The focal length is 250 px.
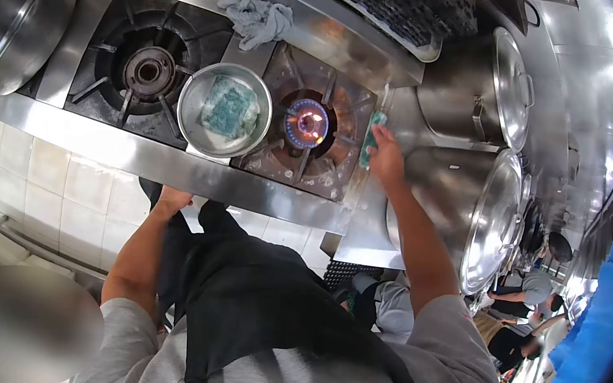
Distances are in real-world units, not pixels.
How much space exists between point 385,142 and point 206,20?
19.10 inches

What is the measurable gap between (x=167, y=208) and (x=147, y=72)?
0.312 meters

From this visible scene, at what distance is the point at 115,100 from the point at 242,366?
497mm

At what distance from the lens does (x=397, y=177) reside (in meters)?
0.542

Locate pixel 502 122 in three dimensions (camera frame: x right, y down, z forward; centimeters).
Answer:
(49.3, -15.3, 46.1)

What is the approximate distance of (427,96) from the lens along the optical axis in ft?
2.207

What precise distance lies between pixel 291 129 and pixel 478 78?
51.0 cm

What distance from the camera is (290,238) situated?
146.1 centimetres

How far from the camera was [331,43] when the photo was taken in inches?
20.75

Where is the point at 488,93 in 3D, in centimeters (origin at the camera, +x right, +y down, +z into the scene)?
(46.6, -22.7, 47.2)

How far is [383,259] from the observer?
2.626 ft

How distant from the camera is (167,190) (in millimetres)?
538

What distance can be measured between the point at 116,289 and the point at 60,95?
1.368 feet

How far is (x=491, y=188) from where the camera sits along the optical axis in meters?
0.455

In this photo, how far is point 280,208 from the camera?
0.581 metres

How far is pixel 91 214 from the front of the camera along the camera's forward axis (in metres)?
0.954

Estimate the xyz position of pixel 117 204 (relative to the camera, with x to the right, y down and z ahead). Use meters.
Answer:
(-0.947, 0.083, 1.012)
